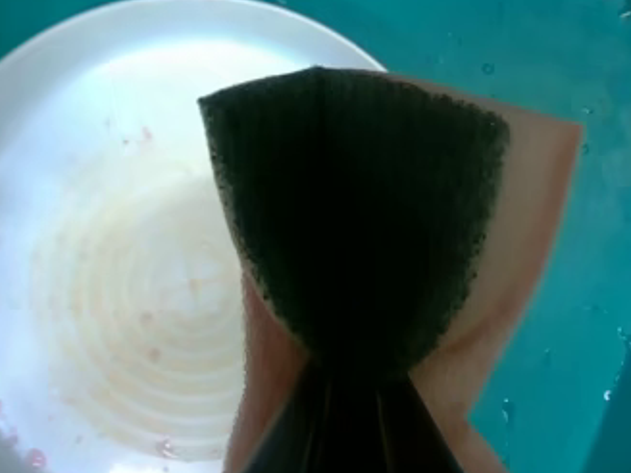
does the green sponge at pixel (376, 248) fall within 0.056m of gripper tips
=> Yes
